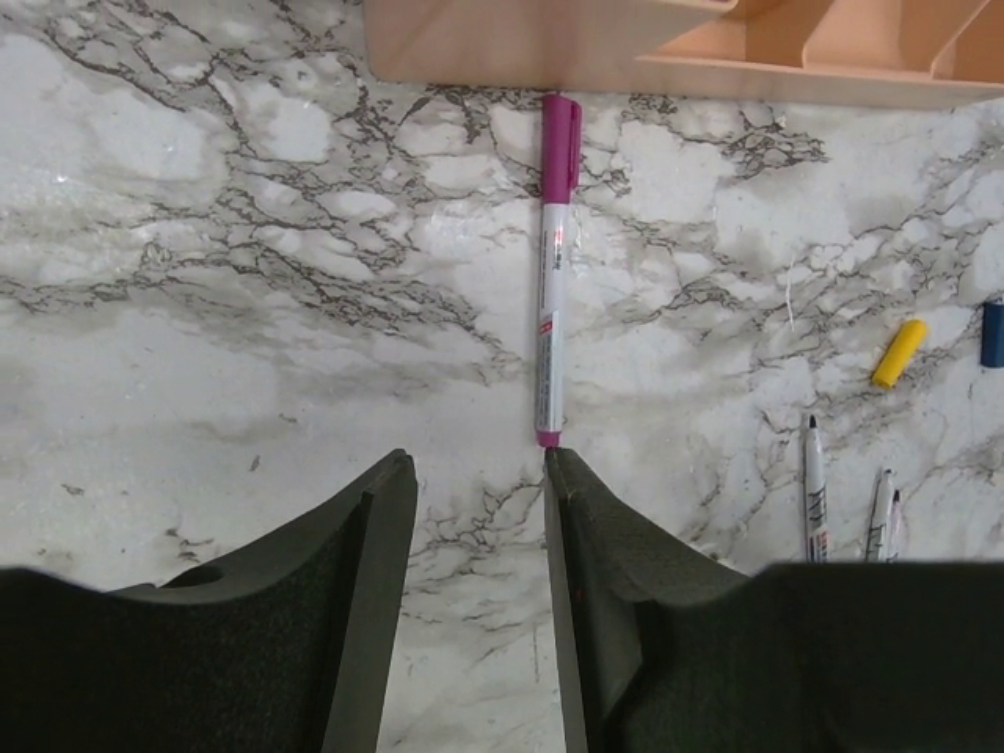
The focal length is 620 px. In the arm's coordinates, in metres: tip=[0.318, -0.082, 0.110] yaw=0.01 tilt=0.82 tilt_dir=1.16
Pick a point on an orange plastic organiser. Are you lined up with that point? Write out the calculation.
Orange plastic organiser: at (883, 54)
Where the gripper would land if lowered vertically: (384, 400)
Offset right in the picture ≈ 0.226 m
Offset up in the picture ≈ 0.150 m
Picture right, in the arm's axes = (cos(yaw), sin(yaw)) = (cos(0.01), sin(0.01)) = (1.000, 0.010)
Picture up, in the arm's axes = (-sin(yaw), cos(yaw)) = (-0.010, 1.000)
Move = offset right × picture right + offset up × picture up = 0.226 × (1.000, 0.010) + 0.150 × (-0.010, 1.000) = (0.225, 0.152) m
New position = tip + move = (0.318, -0.082) + (0.225, 0.152) = (0.543, 0.070) m
Length of the move = √(0.225² + 0.152²) = 0.272 m
Lined up (within 0.02 m)? 0.272 ≥ 0.02, so no
